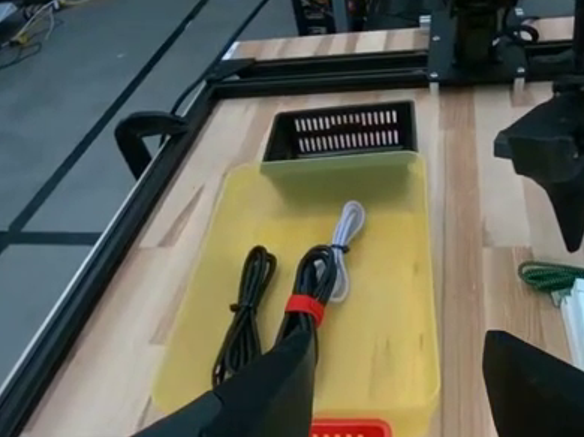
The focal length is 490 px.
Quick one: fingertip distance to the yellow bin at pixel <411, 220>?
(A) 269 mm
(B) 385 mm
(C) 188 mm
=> (B) 385 mm
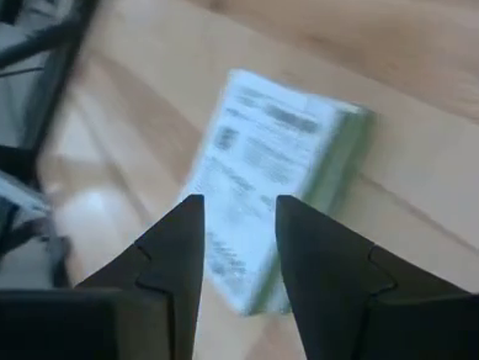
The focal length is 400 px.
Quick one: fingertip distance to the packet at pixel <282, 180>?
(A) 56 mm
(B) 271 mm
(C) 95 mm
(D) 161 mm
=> (C) 95 mm
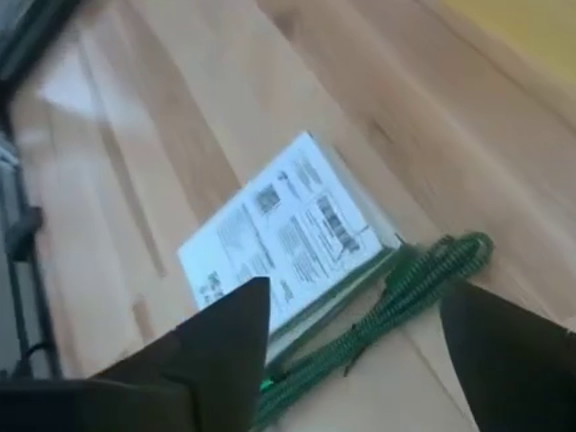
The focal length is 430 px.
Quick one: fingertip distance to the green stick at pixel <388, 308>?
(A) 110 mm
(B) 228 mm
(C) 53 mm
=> (A) 110 mm
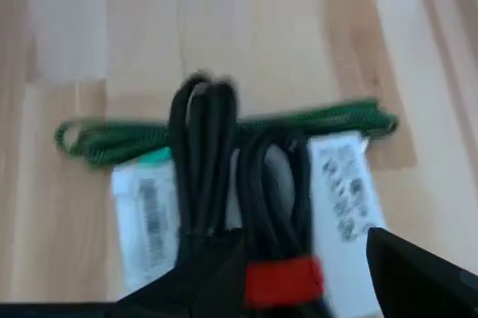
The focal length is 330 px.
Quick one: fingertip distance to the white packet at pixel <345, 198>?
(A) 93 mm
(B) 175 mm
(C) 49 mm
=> (C) 49 mm
